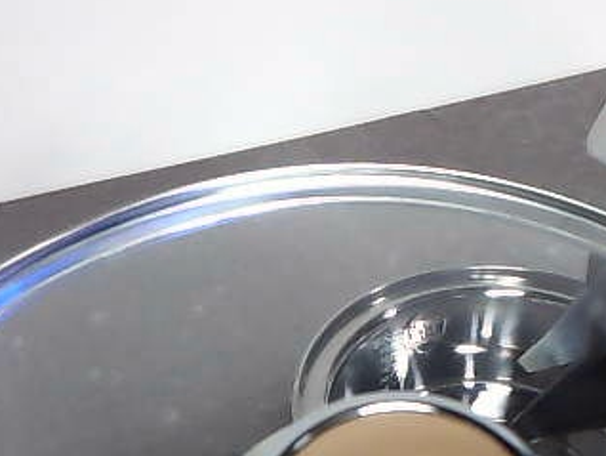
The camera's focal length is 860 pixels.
the spot at [376, 75] z-depth	0.97 m
the spot at [532, 8] camera range	0.99 m
estimated depth of the spot at [212, 4]	0.86 m
range to the spot at [385, 399]	0.11 m
front-most of the spot at [547, 199], the spot at [242, 16]	The spot at [547, 199]
depth of the spot at [195, 248]	0.20 m
straight-line distance the spot at [195, 248] to the spot at [242, 16]	0.71 m
